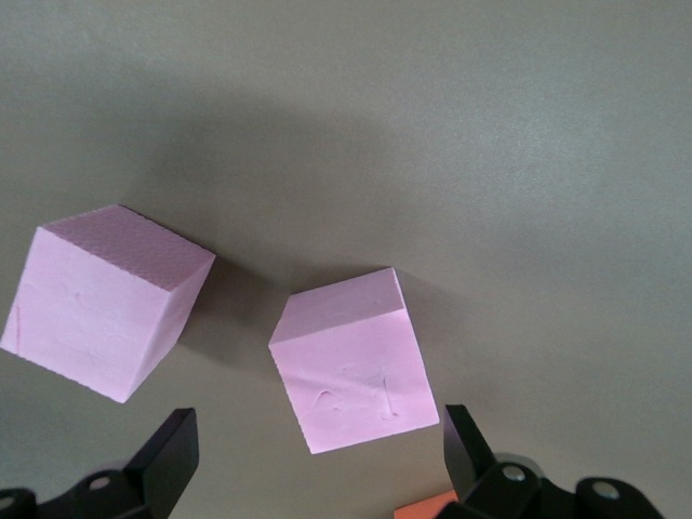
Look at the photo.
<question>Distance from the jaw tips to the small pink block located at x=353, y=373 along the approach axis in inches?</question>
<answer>Around 0.8 inches</answer>
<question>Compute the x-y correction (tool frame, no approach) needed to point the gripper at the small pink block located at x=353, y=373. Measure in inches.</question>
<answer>Right: 0.5 inches, up: 0.3 inches</answer>
